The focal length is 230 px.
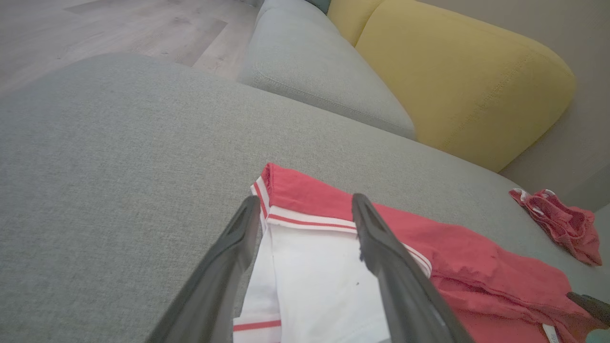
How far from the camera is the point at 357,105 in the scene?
25.64 inches

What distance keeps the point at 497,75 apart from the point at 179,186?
78.5cm

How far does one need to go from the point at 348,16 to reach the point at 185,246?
2.057m

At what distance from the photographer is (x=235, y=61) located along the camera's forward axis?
144.8 cm

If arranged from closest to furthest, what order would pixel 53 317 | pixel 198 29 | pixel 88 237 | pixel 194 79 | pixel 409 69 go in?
pixel 53 317
pixel 88 237
pixel 194 79
pixel 409 69
pixel 198 29

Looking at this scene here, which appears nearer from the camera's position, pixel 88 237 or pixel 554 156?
pixel 88 237

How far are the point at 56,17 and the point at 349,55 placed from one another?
1.436 meters

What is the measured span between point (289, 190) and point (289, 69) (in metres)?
0.514

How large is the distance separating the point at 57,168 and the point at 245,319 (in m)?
0.194

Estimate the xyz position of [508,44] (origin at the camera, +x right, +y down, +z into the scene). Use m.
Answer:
(0.548, -0.372, 0.596)

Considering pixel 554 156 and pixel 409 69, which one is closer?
pixel 554 156

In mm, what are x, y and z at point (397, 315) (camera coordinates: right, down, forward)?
(26, 37, 64)

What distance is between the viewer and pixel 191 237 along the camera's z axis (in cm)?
18.1

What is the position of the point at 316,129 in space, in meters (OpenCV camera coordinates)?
(0.019, -0.082, 0.369)

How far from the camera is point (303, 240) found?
0.664ft

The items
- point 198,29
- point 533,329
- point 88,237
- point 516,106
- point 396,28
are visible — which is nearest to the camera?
point 88,237

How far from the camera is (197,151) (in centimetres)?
24.4

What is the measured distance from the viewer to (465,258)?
24.8 cm

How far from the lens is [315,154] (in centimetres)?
31.5

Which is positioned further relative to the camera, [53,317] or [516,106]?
[516,106]

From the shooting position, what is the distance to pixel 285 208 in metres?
0.209

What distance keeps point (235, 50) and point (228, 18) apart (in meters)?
0.850

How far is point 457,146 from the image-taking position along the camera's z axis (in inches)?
27.65
